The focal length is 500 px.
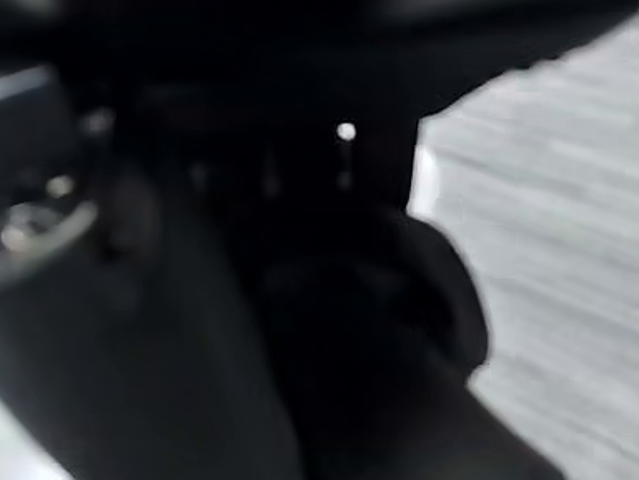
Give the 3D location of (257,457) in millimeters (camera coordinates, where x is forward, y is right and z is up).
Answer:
(99, -12, -42)

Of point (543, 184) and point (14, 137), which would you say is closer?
point (14, 137)

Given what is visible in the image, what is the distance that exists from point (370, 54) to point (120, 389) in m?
0.065

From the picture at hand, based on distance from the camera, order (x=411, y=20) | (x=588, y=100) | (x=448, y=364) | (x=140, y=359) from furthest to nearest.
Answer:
(x=588, y=100)
(x=448, y=364)
(x=140, y=359)
(x=411, y=20)

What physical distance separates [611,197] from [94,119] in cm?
90.9

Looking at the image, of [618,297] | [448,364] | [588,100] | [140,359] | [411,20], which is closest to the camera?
[411,20]

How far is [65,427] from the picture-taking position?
0.083 metres

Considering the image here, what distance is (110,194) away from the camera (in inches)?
2.92

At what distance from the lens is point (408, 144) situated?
0.119 m

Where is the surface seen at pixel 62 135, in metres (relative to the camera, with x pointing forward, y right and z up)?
(0.068, -0.036, 0.014)

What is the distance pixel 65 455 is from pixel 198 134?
0.195 feet

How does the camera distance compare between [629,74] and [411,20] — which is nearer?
[411,20]

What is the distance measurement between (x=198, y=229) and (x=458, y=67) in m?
0.049

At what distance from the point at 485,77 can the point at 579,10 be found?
0.013 m

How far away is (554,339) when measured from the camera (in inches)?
28.70

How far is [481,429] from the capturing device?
132 mm

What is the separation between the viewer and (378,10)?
0.058 meters

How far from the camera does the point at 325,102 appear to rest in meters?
0.069

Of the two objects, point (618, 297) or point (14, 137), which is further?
point (618, 297)

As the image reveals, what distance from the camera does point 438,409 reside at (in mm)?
127

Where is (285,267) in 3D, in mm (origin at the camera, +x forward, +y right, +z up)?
(119, -8, -6)

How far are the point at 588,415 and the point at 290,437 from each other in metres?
0.688

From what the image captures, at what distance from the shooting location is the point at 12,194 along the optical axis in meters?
0.069
